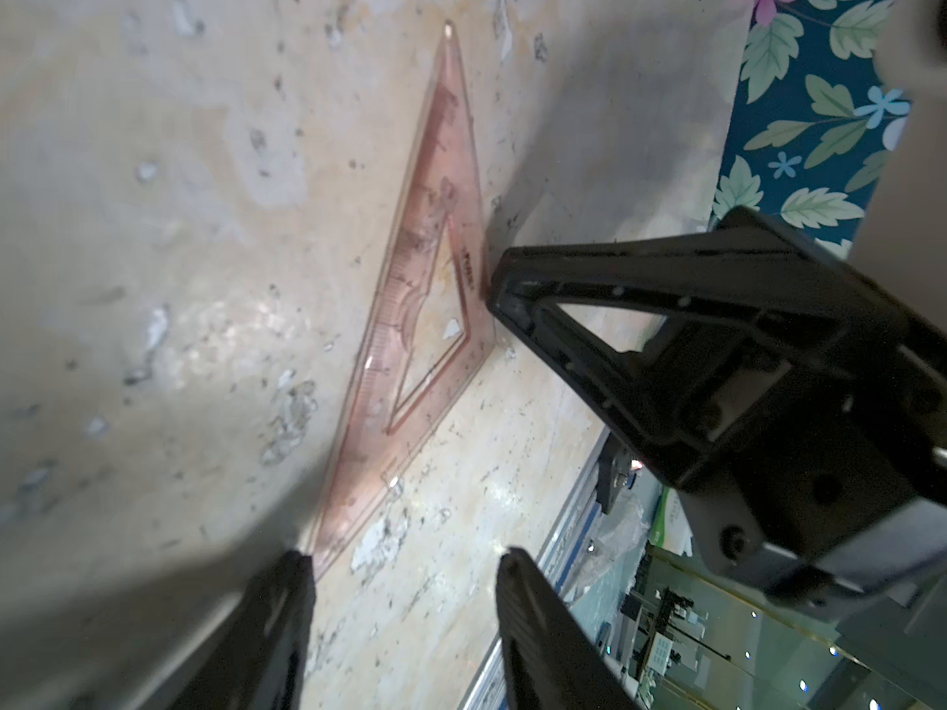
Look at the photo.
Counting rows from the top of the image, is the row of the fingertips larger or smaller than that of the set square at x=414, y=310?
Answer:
The row number is larger for the fingertips.
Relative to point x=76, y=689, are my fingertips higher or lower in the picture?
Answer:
The fingertips are higher in the picture.
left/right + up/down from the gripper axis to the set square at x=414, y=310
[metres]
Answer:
Shift 0.001 m right and 0.047 m up.
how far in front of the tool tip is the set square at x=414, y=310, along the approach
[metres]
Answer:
0.026 m from the fingertips.
